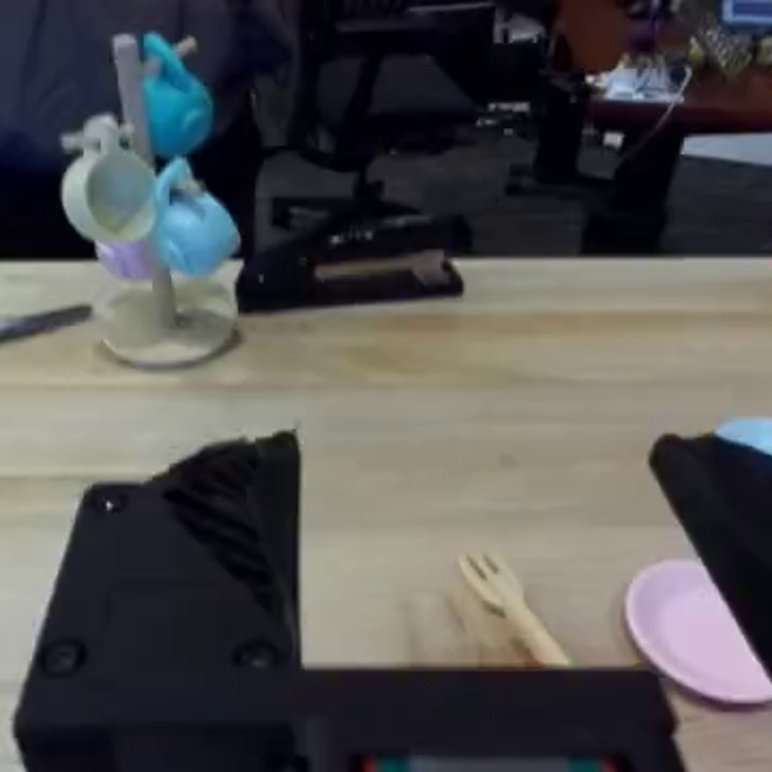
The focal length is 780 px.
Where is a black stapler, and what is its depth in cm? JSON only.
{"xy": [365, 260], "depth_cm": 61.3}
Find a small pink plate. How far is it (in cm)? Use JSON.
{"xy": [689, 640], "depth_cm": 37.9}
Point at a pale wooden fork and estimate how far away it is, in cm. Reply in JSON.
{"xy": [490, 577], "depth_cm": 41.1}
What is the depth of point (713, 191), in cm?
273.2
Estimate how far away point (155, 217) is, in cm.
50.1
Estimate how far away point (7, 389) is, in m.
0.54
